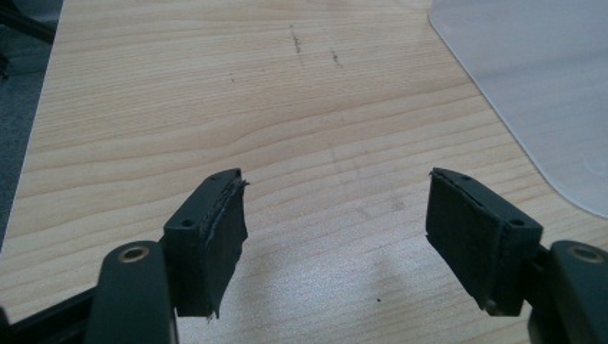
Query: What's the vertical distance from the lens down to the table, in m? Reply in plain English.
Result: It's 0.130m up.
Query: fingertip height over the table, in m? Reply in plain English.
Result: I'd estimate 0.029m.
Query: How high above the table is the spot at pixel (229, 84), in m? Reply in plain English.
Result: It's 0.000m up.
